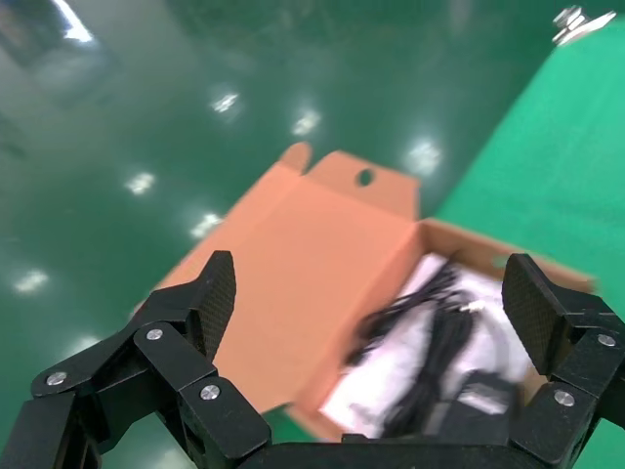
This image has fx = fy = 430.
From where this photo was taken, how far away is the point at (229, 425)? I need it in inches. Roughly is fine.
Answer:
3
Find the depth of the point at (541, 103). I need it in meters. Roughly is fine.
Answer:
0.55
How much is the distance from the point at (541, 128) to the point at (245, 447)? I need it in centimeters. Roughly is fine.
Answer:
57
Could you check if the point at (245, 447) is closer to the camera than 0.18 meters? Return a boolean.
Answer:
true
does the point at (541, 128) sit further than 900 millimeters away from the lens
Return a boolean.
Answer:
false
